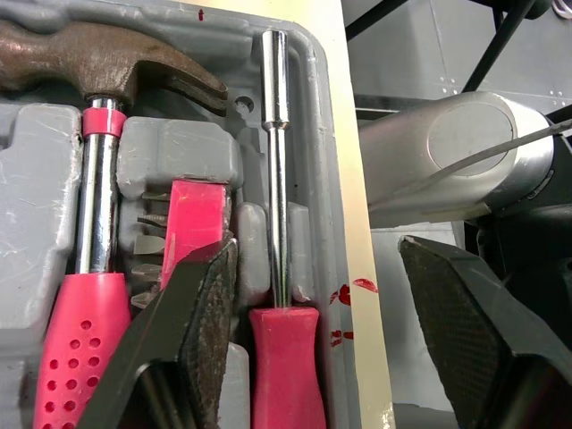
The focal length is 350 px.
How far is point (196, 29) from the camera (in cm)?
11.5
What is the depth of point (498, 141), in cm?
22.3
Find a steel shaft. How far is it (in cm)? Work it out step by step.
Pixel: (278, 161)
Endpoints: (274, 30), (278, 306)
Span in pixels = sqrt((278 - 274)^2 + (306 - 30)^2) = 276 px
Physical span ≈ 9.2 cm
Distance = focal length * physical span / span in pixels = 350 * 9.2 / 276 = 11.7 cm
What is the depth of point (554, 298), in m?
0.206
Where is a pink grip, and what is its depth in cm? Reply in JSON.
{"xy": [82, 349], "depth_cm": 8.6}
